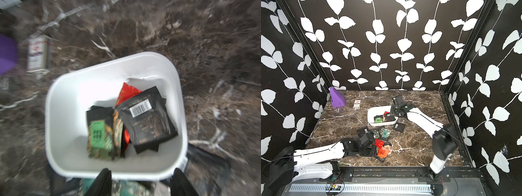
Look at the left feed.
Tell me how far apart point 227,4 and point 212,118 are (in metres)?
0.18

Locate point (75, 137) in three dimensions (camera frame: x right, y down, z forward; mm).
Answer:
(-117, 80, 290)

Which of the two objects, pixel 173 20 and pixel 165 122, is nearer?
pixel 165 122

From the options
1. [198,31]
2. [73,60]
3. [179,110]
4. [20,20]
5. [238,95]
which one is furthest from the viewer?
[20,20]

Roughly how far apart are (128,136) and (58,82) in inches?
6.30

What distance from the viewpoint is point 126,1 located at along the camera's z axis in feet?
0.94

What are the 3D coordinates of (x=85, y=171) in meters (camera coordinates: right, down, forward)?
(-0.071, 0.110, 0.215)

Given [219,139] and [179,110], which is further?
[219,139]

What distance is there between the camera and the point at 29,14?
42.0cm

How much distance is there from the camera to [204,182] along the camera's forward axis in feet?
0.64

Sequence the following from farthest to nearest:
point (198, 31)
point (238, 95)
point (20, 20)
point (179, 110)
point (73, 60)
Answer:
point (20, 20)
point (73, 60)
point (198, 31)
point (238, 95)
point (179, 110)

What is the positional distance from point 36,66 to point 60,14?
0.15 metres

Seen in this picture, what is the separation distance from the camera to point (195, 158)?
8.05 inches

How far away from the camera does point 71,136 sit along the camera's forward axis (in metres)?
0.28

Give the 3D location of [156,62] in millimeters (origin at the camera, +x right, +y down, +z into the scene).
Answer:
(40, -50, 196)

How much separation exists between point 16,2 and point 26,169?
0.50 metres

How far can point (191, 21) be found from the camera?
0.752 ft

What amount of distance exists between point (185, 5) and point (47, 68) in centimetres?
35.2

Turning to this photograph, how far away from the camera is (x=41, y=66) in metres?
0.35

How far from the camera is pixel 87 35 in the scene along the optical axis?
322 millimetres

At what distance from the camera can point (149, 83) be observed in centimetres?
24.6

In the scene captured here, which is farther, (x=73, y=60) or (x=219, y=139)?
(x=73, y=60)

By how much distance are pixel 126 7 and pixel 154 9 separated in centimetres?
6.4
